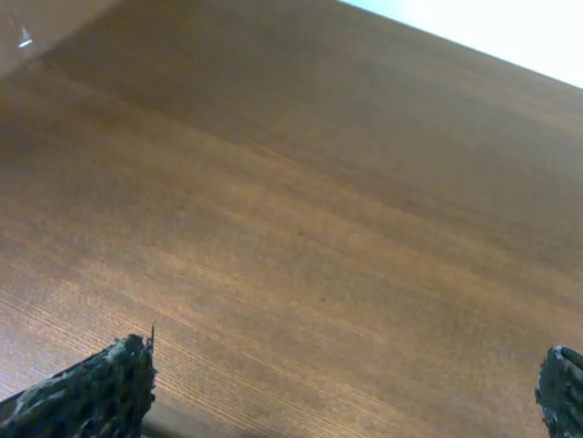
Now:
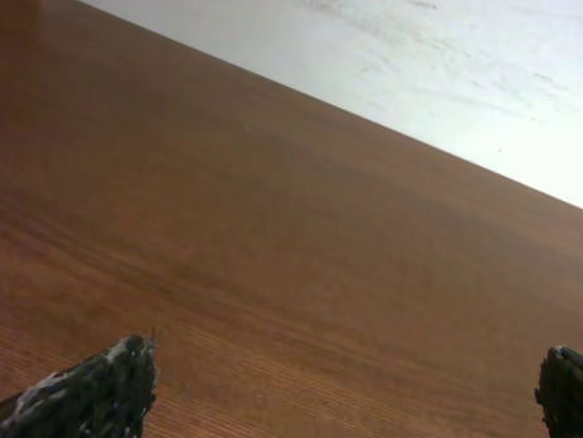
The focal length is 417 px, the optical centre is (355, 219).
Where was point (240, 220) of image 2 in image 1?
[357, 125]
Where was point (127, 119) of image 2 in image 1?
[276, 57]
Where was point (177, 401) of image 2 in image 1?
[339, 220]
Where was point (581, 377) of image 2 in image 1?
on the gripper
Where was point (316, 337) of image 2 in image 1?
[406, 193]
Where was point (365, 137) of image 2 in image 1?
[440, 51]
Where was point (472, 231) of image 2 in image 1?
[519, 124]
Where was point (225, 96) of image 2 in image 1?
[334, 27]
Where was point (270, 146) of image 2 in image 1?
[370, 67]
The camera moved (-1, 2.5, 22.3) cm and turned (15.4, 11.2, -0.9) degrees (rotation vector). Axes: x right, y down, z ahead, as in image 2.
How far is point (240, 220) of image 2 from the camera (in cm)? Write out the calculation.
Match in image 1: (357, 125)
Lens distortion: small
With the camera's turn undone = (357, 125) rotated by (-15.4, -11.2, 0.9) degrees = (276, 238)
Shift in x = 276 - 240 = 36 px
Pixels from centre = 276 - 355 = -79 px
Depth = (focal length · move right - pixels from centre · move ahead) / shift = (417 · (-1) - (-79) · 22.3) / 36 = (-417 - (-1761.7)) / 36 = 1344.7 / 36 = 37.4 cm
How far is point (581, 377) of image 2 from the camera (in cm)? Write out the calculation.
Match in image 1: it moves with the camera, so can't triangulate
Depth by eye ≈ 8.4 cm
